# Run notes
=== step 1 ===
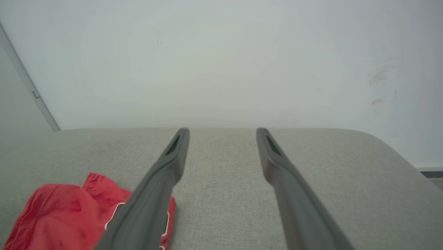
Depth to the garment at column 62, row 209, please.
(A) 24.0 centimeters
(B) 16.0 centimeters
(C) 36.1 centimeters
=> A
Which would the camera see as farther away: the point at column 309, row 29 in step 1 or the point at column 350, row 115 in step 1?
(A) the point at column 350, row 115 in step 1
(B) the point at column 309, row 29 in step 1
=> A
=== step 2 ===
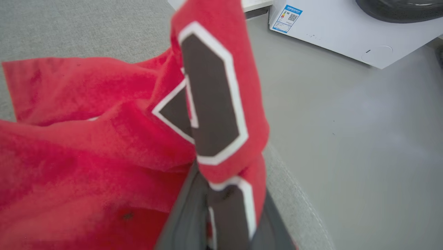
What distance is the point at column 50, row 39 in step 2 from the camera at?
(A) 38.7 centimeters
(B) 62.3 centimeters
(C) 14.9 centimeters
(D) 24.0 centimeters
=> C
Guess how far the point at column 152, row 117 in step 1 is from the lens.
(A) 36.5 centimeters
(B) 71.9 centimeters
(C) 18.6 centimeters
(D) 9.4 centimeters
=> B
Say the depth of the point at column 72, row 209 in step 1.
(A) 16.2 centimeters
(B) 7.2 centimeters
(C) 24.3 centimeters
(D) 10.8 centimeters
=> C
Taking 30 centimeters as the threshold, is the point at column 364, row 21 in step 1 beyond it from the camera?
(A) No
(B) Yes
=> B
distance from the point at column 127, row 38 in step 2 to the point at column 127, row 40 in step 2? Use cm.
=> 0.3 centimeters
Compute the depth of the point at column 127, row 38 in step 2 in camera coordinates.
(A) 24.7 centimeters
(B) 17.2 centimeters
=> B
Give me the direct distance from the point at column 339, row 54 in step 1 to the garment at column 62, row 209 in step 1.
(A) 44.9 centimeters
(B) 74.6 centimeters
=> B
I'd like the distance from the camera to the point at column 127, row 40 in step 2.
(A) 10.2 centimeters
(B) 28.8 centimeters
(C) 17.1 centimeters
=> C
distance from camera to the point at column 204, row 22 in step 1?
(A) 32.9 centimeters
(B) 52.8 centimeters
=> B
